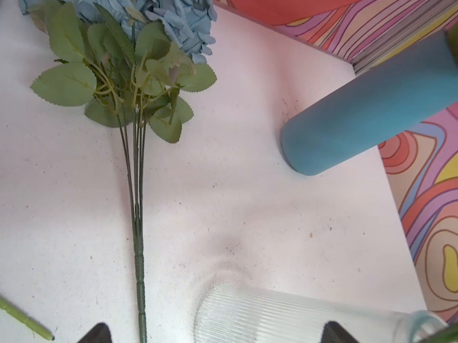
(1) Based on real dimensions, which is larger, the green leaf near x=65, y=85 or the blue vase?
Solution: blue vase
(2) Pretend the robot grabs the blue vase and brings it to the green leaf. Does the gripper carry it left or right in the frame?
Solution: left
